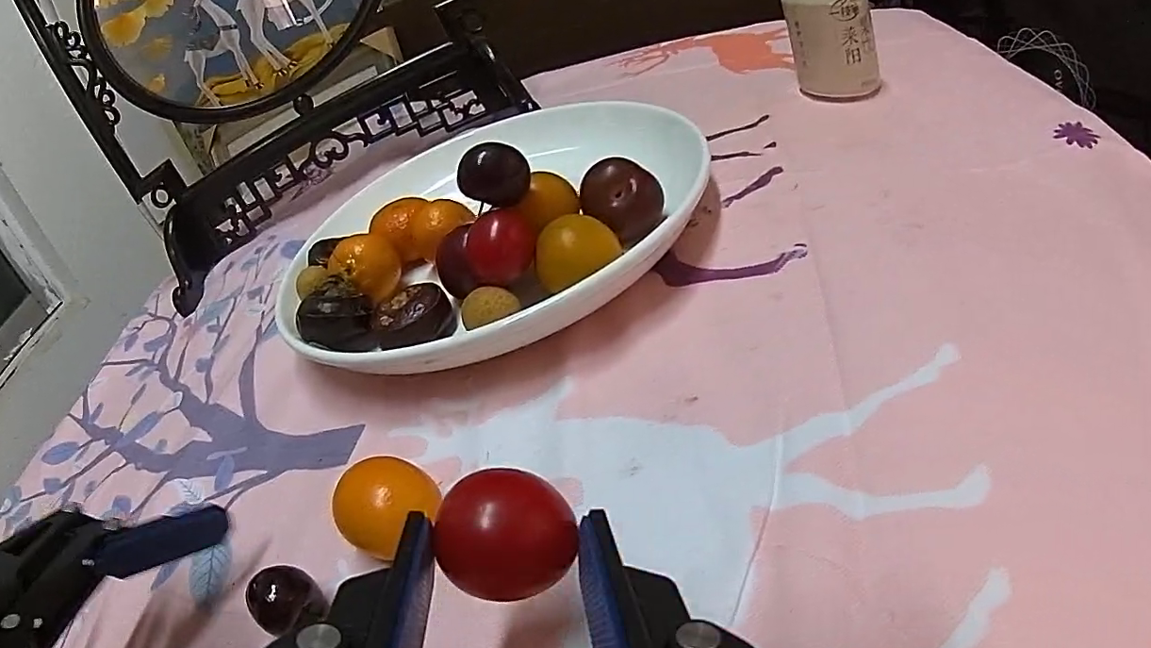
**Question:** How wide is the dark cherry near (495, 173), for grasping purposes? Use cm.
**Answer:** 3.1

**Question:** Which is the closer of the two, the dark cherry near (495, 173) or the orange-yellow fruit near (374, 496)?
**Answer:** orange-yellow fruit

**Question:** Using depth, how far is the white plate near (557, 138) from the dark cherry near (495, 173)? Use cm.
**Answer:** 16.9

